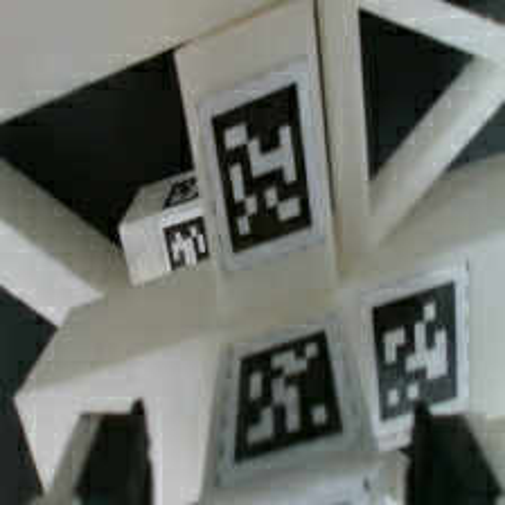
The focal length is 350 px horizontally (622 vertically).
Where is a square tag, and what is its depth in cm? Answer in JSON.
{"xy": [258, 134], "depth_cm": 8.5}
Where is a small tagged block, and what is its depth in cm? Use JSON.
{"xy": [161, 233], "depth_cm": 16.1}
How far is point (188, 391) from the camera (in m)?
0.10
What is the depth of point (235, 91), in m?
0.08
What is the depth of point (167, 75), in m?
0.17
